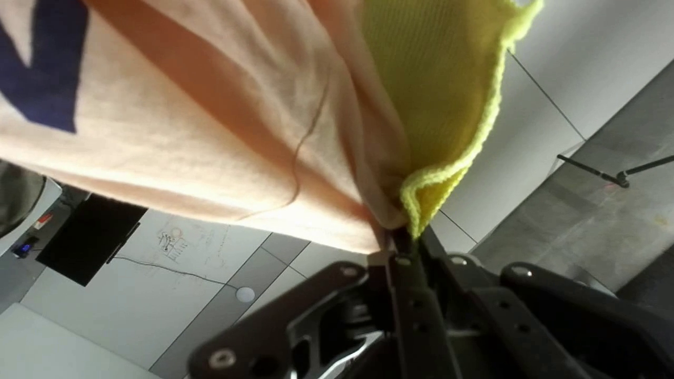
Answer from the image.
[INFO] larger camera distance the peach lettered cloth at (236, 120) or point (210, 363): The peach lettered cloth at (236, 120).
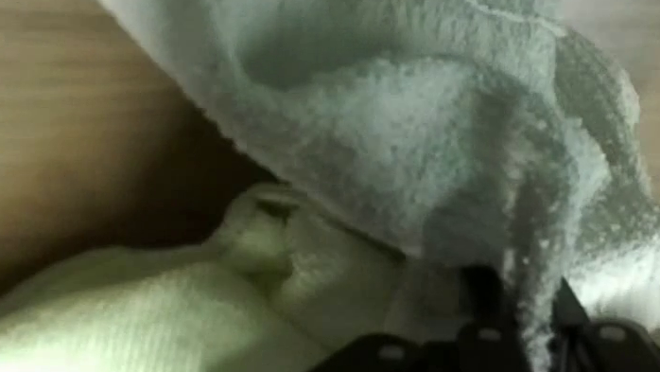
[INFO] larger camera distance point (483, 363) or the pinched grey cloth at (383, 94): The pinched grey cloth at (383, 94).
